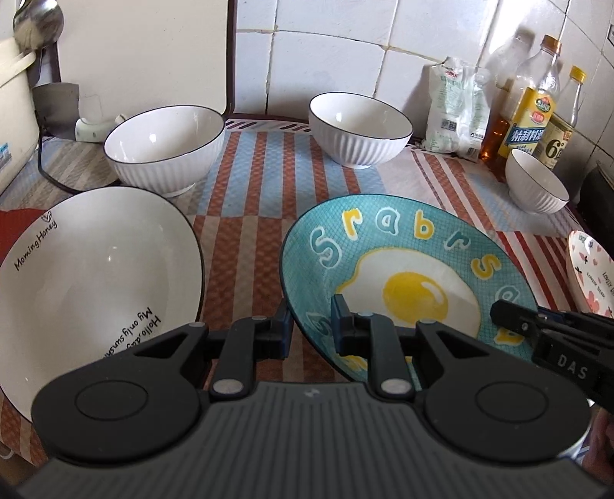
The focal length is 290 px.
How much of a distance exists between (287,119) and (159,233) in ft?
0.833

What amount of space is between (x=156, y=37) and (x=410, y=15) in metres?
0.314

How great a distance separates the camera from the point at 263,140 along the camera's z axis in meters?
0.331

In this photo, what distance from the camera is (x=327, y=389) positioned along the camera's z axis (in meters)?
0.061

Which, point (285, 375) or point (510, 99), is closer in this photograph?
point (285, 375)

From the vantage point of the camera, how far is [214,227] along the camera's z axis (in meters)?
0.236

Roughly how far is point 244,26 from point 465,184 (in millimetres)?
355

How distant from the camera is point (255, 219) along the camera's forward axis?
0.247 m

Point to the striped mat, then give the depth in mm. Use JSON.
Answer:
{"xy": [249, 184], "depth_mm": 276}

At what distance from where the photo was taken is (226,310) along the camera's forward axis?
192 mm

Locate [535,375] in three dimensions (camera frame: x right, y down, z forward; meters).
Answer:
(0.061, 0.035, 0.054)

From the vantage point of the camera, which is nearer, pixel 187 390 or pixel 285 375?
pixel 187 390

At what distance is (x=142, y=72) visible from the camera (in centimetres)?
25.9

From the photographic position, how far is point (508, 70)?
314 mm

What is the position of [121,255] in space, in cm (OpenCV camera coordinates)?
(-15.6, 0.9, 20.1)

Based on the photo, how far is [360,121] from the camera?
1.078 ft

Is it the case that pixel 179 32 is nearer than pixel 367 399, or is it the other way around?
pixel 367 399

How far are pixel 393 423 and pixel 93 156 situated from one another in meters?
0.396
